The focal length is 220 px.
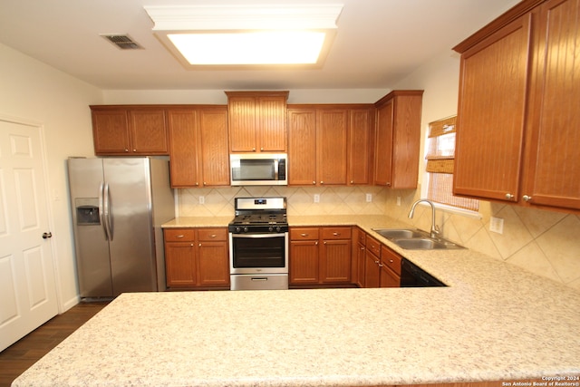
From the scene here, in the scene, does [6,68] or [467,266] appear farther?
[6,68]

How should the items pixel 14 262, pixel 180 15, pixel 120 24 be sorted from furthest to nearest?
pixel 14 262
pixel 120 24
pixel 180 15

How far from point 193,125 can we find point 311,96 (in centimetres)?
168

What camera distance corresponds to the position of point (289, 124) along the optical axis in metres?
2.98

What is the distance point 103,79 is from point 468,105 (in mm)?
3797

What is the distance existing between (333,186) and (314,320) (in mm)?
2393

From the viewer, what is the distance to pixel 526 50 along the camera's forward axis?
1115 millimetres

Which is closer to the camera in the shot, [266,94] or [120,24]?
[120,24]

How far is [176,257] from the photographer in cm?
284

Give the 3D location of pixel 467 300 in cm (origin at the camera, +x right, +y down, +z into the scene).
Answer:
(87, 53, 111)

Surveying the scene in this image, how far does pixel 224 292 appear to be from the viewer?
1.20 meters

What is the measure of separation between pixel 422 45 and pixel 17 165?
3932mm

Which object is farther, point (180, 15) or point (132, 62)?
point (132, 62)

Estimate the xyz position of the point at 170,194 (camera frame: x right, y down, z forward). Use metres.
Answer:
(-1.65, 0.01, 3.12)

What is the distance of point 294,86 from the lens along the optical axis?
310 centimetres

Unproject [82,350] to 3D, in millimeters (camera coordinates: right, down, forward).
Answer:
(-735, 556, 797)

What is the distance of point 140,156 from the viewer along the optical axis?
3.02 m

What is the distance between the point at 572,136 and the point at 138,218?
3.45m

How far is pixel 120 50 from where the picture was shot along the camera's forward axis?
6.93 feet

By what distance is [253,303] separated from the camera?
43.0 inches

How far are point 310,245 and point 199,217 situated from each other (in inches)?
64.0

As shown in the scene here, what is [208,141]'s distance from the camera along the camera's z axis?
2982 mm

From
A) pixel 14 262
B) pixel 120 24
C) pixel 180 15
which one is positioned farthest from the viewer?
pixel 14 262
